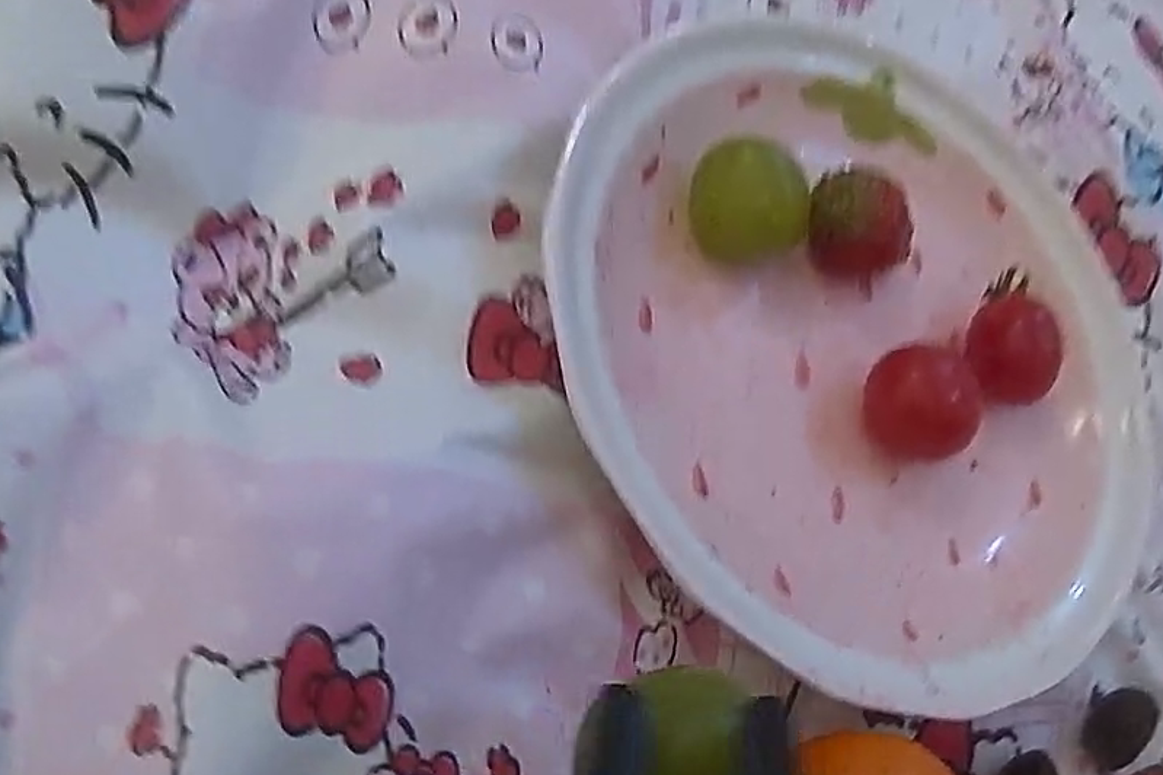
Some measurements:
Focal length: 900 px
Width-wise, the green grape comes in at 1.2 in.
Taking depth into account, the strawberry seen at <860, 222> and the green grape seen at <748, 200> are 1.3 in apart.
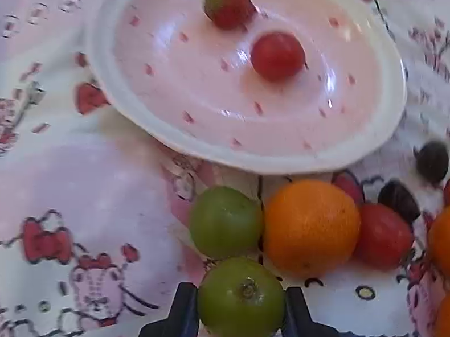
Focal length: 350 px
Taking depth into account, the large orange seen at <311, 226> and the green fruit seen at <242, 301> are 1.9 in apart.
